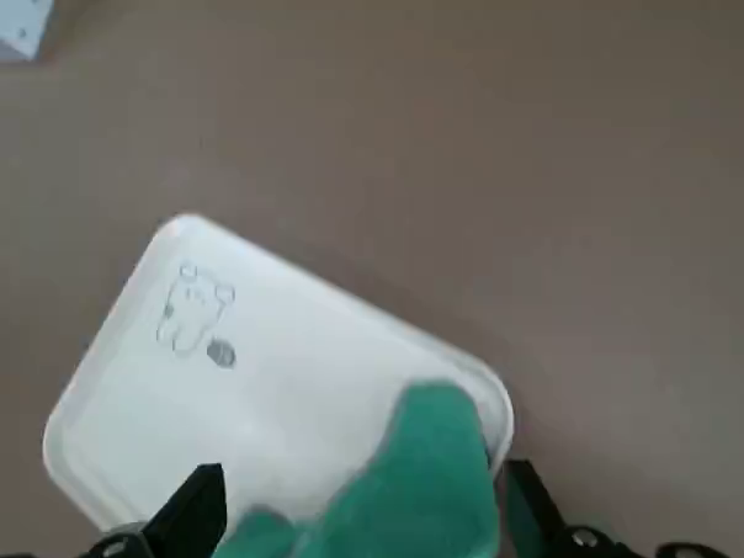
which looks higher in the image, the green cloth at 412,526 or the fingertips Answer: the fingertips
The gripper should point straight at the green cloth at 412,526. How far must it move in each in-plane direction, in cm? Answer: 1.7 right and 7.1 down
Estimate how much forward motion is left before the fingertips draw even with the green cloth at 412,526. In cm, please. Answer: 7.8
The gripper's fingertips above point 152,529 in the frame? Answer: yes
